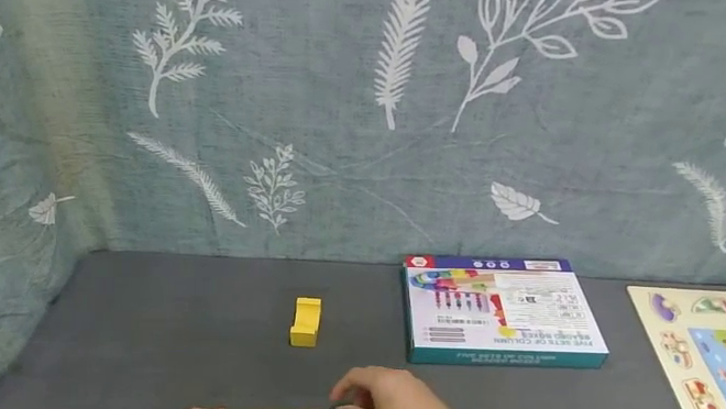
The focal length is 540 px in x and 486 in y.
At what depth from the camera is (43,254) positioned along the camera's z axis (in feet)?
2.080

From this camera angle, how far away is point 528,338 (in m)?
0.626

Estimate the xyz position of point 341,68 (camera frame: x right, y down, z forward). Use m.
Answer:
(-0.023, -0.153, 0.568)

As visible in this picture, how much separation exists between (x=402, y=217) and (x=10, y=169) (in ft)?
1.452

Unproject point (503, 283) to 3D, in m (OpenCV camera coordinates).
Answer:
(0.178, 0.112, 0.696)

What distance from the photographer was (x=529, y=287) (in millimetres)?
691

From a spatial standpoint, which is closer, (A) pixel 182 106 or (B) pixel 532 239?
(A) pixel 182 106

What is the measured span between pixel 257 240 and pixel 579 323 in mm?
418

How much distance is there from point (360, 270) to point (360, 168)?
0.174 meters

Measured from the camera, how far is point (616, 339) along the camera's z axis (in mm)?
665

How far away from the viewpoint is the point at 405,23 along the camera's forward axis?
1.758ft

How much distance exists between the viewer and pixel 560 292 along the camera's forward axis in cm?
68.9

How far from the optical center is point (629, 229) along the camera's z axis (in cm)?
70.0

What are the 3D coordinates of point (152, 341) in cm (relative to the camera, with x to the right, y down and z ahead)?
(-25.1, 18.1, 62.1)

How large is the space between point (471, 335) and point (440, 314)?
0.046 meters

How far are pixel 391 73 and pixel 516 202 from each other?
0.246 metres

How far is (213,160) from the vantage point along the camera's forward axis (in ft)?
2.123

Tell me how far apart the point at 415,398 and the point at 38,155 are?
0.491m

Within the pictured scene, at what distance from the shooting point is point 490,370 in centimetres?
61.6
